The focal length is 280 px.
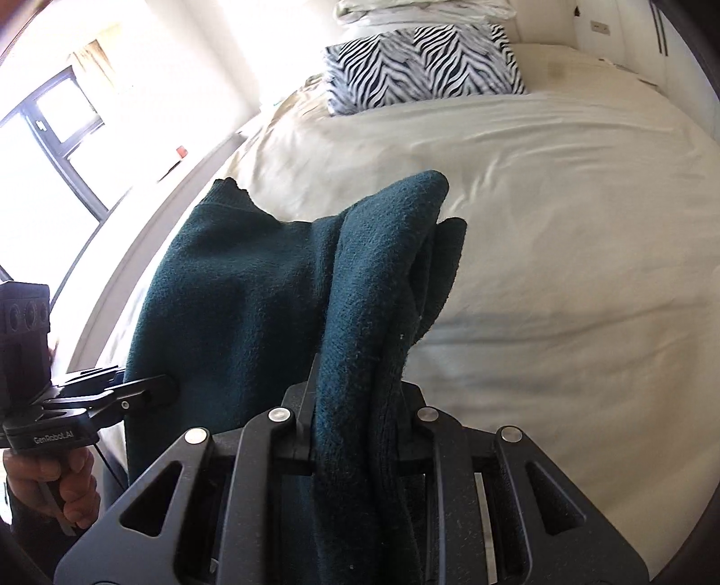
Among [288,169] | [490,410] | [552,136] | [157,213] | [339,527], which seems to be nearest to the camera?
[339,527]

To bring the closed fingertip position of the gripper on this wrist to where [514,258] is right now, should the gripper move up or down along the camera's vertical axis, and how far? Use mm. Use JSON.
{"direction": "up", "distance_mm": 80}

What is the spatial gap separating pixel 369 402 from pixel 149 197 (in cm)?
240.8

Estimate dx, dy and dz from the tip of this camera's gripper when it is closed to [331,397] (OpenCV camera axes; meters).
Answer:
(-0.009, -0.007, -0.051)

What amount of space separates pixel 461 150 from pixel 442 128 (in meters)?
0.126

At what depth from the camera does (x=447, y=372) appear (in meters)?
0.238

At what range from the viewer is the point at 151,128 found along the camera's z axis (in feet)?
5.236

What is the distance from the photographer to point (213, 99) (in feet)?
4.961

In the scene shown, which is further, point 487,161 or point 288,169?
point 288,169

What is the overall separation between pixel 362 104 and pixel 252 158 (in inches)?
15.88

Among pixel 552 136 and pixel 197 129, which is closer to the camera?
pixel 552 136

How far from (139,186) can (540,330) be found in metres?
2.856

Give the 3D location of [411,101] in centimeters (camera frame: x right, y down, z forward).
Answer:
(15.9, -60.1, 70.0)

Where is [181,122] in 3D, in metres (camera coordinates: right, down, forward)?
(-1.471, -1.440, 1.615)

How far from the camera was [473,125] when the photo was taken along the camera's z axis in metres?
0.492

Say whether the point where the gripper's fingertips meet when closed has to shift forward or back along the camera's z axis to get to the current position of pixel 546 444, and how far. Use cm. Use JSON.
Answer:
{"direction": "forward", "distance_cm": 3.5}

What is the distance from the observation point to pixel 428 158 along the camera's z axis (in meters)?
0.451

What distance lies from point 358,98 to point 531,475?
1.001 m

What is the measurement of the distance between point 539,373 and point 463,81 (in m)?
0.830

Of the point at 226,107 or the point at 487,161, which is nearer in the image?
the point at 487,161

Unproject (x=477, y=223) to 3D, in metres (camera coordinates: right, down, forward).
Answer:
(0.151, -0.093, 0.327)

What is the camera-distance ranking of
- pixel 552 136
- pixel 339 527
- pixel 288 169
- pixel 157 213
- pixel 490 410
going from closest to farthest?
pixel 339 527 < pixel 490 410 < pixel 552 136 < pixel 288 169 < pixel 157 213

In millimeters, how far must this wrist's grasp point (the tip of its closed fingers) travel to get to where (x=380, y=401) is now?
50

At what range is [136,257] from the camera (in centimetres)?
120.0

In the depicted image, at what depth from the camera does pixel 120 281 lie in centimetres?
111.8

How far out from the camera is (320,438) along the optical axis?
73mm

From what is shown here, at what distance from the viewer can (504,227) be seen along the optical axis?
31.0cm
